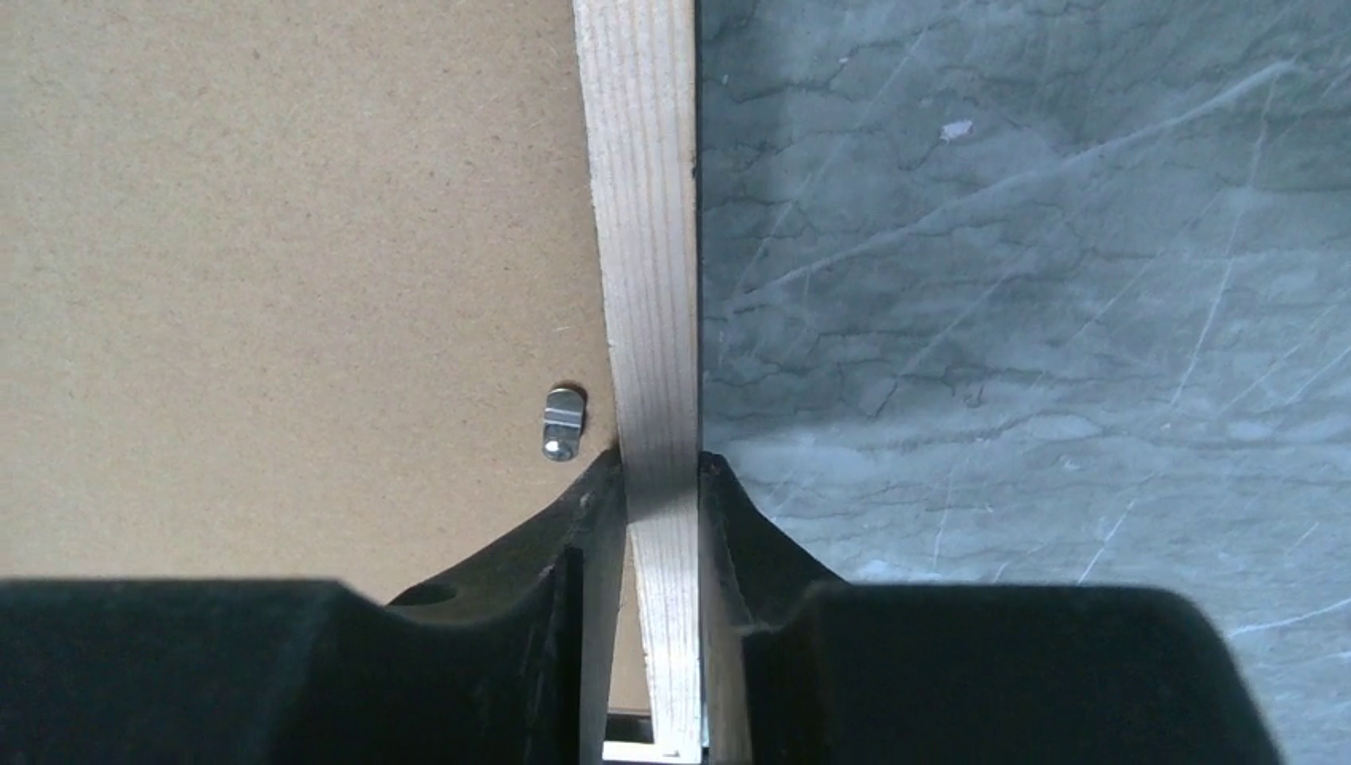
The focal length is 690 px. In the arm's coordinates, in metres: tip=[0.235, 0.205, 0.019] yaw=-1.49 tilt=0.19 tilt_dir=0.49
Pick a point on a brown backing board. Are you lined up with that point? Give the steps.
Brown backing board: at (301, 286)
Going straight down, the gripper lands at: (661, 466)
Error right in the picture ≈ -0.067 m
Error up in the picture ≈ 0.041 m
Picture right, in the arm's axes = (cos(yaw), sin(yaw)) = (cos(-1.49), sin(-1.49)) = (0.081, -0.997)
Picture up, in the arm's axes = (-sin(yaw), cos(yaw)) = (0.997, 0.081)
Move = error right × picture right + error up × picture up = -0.067 × (0.081, -0.997) + 0.041 × (0.997, 0.081) = (0.035, 0.070) m
Target = tip + move = (0.235, 0.205) + (0.035, 0.070) = (0.270, 0.275) m
Distance to move = √(0.035² + 0.070²) = 0.078 m
Lined up (within 0.02 m)? 0.078 ≥ 0.02, so no
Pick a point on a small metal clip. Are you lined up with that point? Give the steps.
Small metal clip: at (564, 405)
Going straight down, the gripper lands at: (661, 466)
Error right in the picture ≈ -0.020 m
Error up in the picture ≈ 0.013 m
Picture right, in the arm's axes = (cos(yaw), sin(yaw)) = (cos(-1.49), sin(-1.49)) = (0.081, -0.997)
Picture up, in the arm's axes = (-sin(yaw), cos(yaw)) = (0.997, 0.081)
Move = error right × picture right + error up × picture up = -0.020 × (0.081, -0.997) + 0.013 × (0.997, 0.081) = (0.011, 0.021) m
Target = tip + move = (0.235, 0.205) + (0.011, 0.021) = (0.246, 0.226) m
Distance to move = √(0.011² + 0.021²) = 0.024 m
Lined up (within 0.02 m)? 0.024 ≥ 0.02, so no
